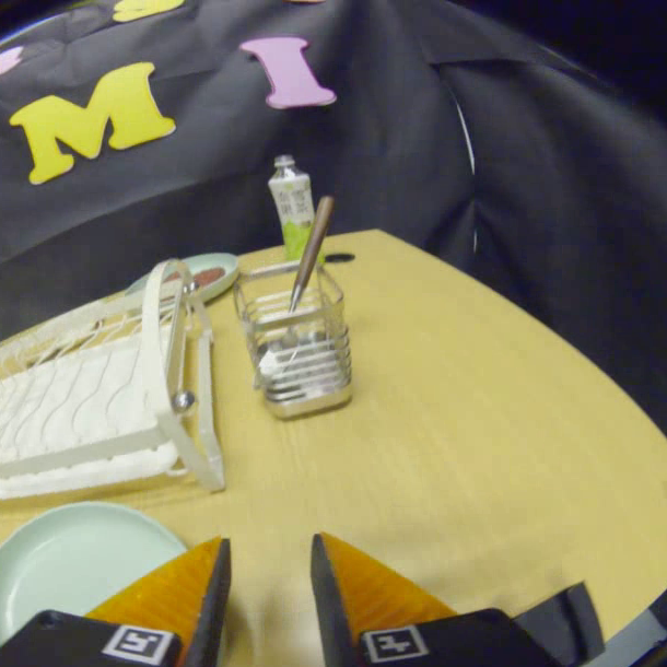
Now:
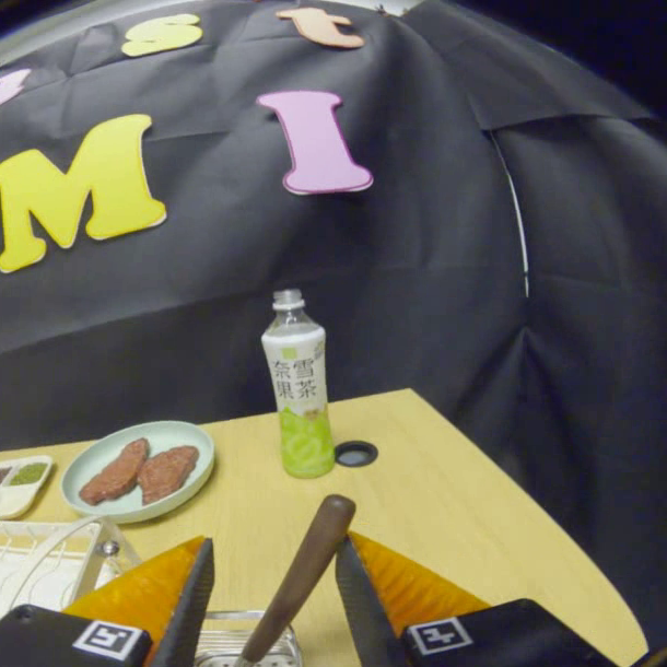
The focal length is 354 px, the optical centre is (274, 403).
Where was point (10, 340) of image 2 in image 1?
[47, 233]
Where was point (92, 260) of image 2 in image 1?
[114, 164]
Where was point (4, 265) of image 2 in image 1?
[36, 178]
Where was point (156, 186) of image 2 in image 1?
[165, 109]
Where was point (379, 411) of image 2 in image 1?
[358, 240]
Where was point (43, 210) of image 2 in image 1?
[68, 135]
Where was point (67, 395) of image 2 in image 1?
[101, 266]
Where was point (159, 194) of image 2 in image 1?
[167, 113]
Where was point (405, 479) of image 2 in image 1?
[376, 272]
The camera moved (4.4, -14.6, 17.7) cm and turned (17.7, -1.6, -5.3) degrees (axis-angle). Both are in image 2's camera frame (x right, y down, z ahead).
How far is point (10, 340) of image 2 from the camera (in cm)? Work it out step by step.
Same point in image 1: (47, 233)
Lens distortion: too large to triangulate
Estimated depth ≈ 51.4 cm
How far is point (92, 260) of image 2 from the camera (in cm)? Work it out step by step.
Same point in image 1: (114, 164)
Lens distortion: too large to triangulate
Estimated depth ≈ 49.0 cm
